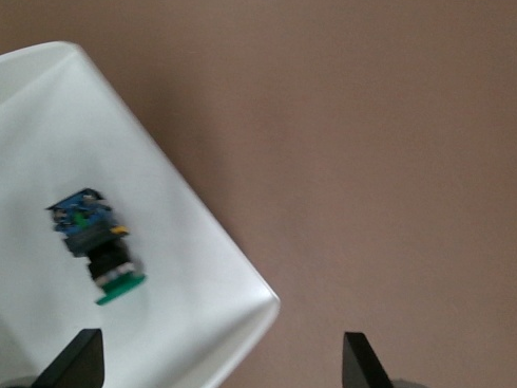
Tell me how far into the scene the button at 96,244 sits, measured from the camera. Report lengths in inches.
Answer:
about 12.6 inches
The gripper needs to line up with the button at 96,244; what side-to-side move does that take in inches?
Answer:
left: 4.4 inches
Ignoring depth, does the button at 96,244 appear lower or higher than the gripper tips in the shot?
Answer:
higher
